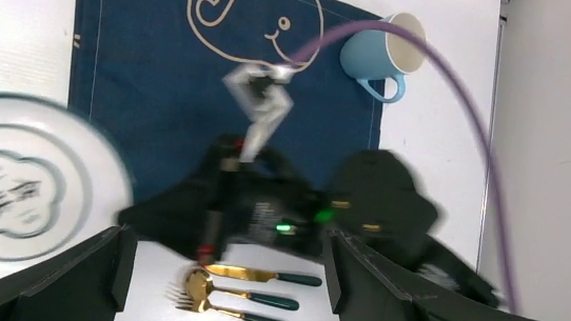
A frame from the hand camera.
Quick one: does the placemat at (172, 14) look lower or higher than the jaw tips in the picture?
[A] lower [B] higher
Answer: B
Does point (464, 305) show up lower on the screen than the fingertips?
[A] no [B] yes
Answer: B
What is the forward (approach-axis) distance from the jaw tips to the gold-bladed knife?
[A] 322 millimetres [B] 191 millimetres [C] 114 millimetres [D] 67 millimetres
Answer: B
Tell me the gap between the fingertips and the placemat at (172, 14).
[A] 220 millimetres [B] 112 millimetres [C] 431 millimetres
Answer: C
